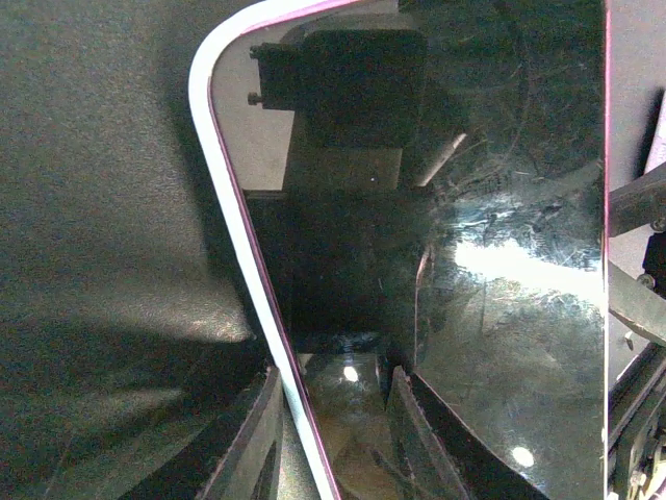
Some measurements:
does point column 79, row 328 exceed 30 mm in distance from the camera
(yes/no)
yes
If I'm looking through this camera, how far away is point column 141, row 85?
74 mm
Compute the depth of point column 424, row 241 in camera coordinates.
91 mm
Could you tell me how far apart point column 545, row 254 and point column 205, row 47 really are?
84 mm
camera to point column 102, row 98 distance pls
70 mm
How far is point column 141, row 85 from point column 424, row 241?
64 mm
Estimate depth: point column 332, row 159.
87 mm
Need depth of point column 545, row 254 from the camera.
92 mm
